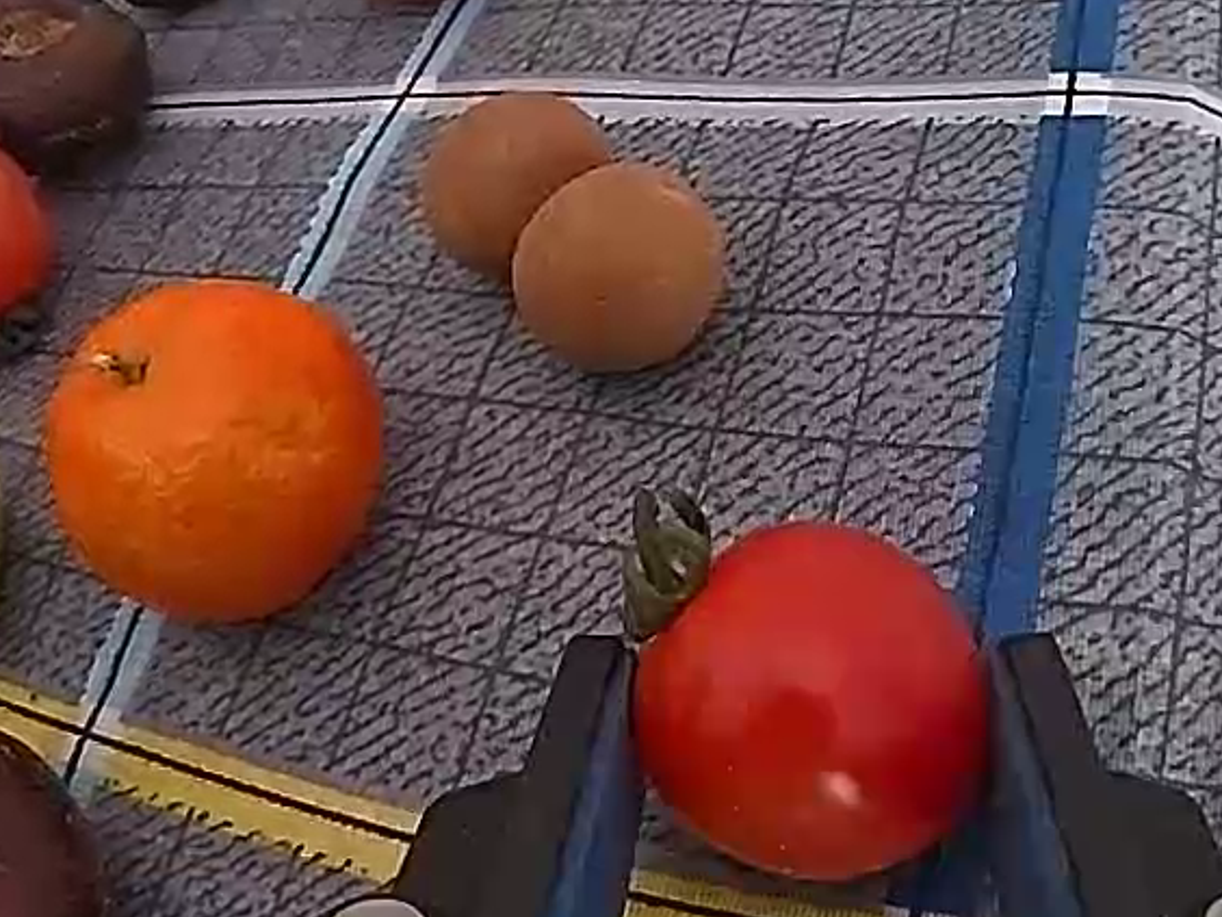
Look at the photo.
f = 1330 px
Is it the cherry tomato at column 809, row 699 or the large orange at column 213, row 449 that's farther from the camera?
The large orange
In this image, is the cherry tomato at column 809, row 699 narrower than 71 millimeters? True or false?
True
